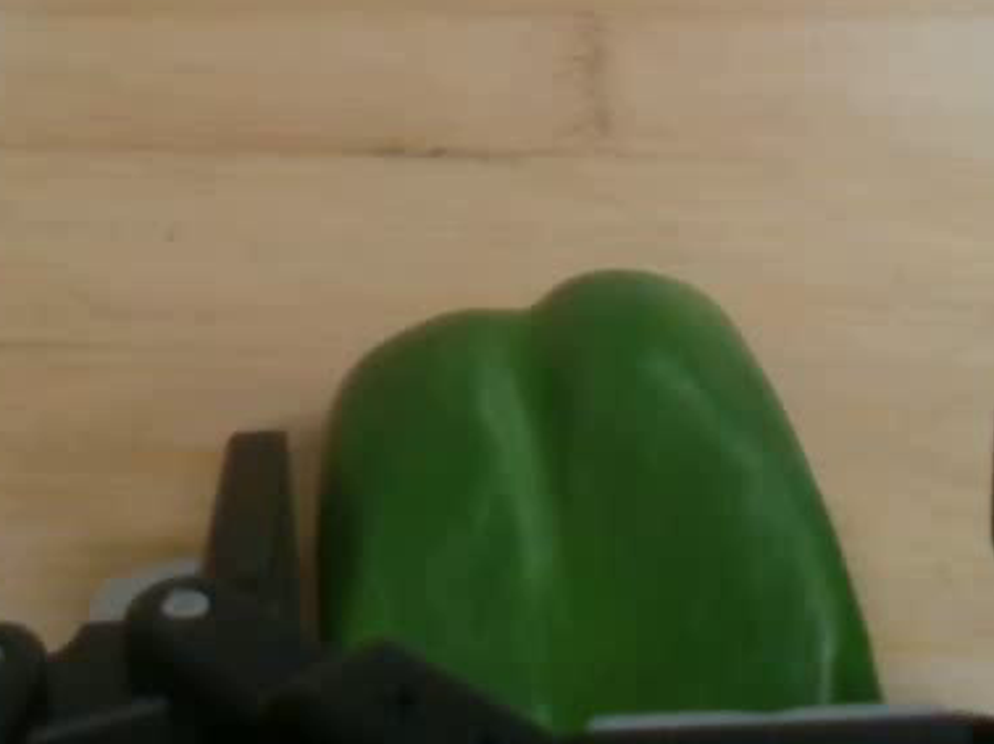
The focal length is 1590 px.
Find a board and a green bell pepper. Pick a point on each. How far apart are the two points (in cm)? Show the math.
Board: at (293, 43), depth ≈ 26.4 cm
Green bell pepper: at (592, 490), depth ≈ 17.9 cm
Difference across the image ≈ 6.9 cm
Depth difference = 26.4 − 17.9 = 8.5 cm
Total distance = √(difference across the image² + depth difference²) = √(6.9² + 8.5²) = 10.9 cm
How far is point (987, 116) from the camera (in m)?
0.256
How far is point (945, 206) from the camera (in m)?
0.252
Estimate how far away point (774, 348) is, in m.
0.245
